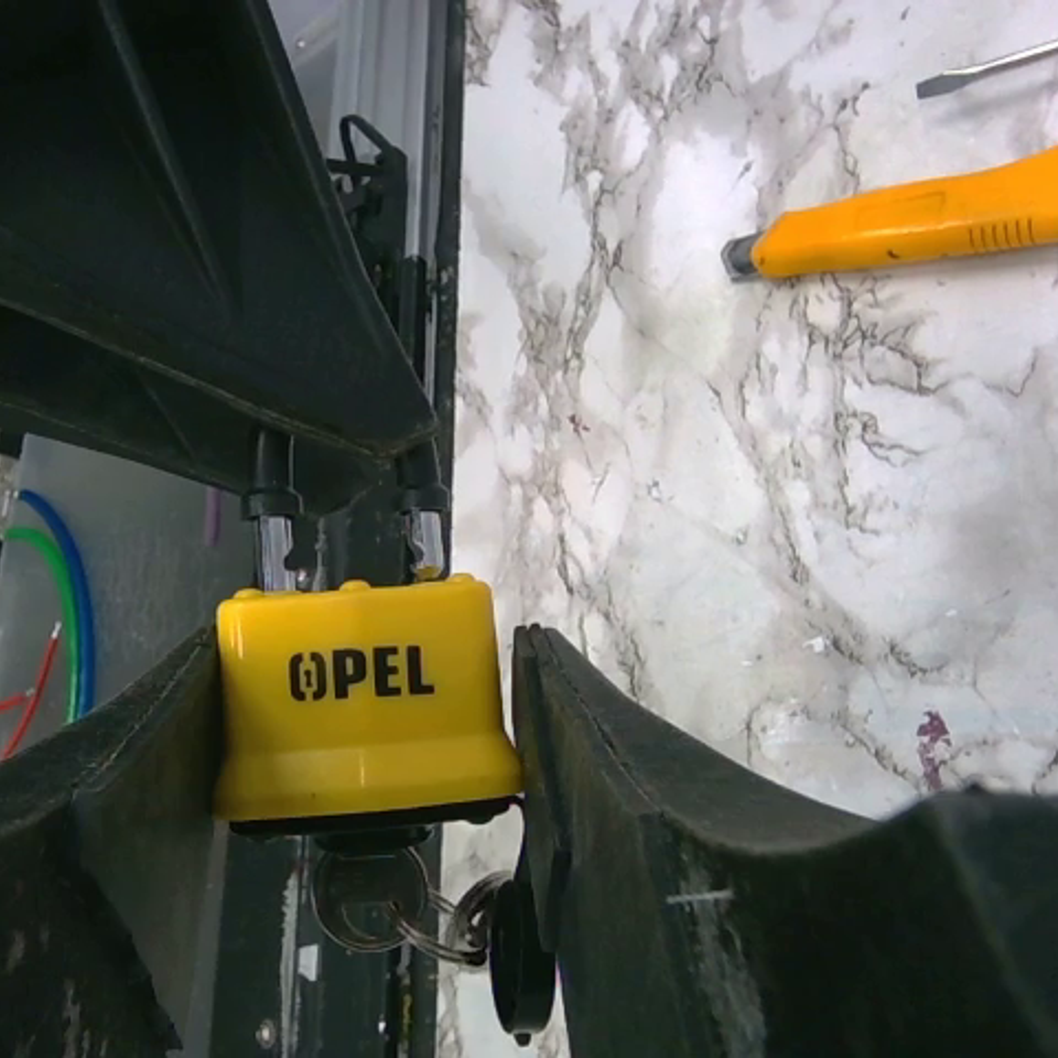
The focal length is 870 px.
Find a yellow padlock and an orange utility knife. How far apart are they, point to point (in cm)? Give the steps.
Yellow padlock: pixel (362, 695), depth ≈ 13.0 cm
Orange utility knife: pixel (1054, 197), depth ≈ 28.3 cm
Gap across the image ≈ 25.7 cm
Depth gap = 28.3 − 13.0 = 15.3 cm
Total distance = √(gap across the image² + depth gap²) = √(25.7² + 15.3²) = 29.9 cm
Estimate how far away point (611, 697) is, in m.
0.107
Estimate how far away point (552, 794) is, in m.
0.119
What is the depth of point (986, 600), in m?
0.285
